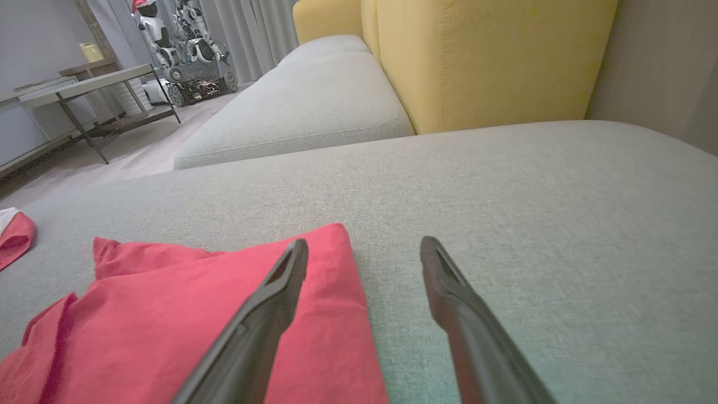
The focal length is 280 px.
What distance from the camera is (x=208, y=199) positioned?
0.321m

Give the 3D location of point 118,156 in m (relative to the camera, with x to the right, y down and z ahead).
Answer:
(-1.641, -0.315, 1.890)

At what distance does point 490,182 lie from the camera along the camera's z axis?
270 mm

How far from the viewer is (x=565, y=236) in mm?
201

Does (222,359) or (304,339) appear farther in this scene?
(304,339)

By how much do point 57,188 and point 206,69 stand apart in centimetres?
193.1

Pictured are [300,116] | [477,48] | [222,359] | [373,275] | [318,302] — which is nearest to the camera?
[222,359]

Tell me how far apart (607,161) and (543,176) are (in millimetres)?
81

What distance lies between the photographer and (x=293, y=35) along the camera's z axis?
3329 mm

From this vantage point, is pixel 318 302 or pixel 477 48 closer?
pixel 318 302

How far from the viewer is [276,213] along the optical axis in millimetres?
272

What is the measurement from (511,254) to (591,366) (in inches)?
3.11

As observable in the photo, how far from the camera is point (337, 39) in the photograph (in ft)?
7.105

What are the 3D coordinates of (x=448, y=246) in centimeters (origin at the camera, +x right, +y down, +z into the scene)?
(6.7, 3.3, 20.7)

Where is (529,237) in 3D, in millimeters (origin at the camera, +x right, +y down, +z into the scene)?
(127, 26, 204)

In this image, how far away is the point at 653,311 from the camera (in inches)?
5.83

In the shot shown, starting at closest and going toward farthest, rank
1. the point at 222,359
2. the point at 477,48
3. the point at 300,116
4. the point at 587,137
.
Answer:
the point at 222,359
the point at 587,137
the point at 477,48
the point at 300,116

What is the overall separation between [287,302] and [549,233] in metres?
0.206

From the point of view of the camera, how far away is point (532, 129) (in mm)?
389

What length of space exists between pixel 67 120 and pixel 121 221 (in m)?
2.729

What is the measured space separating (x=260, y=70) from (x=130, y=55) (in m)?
1.399

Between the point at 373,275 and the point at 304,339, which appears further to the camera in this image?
the point at 373,275

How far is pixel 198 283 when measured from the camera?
0.162m
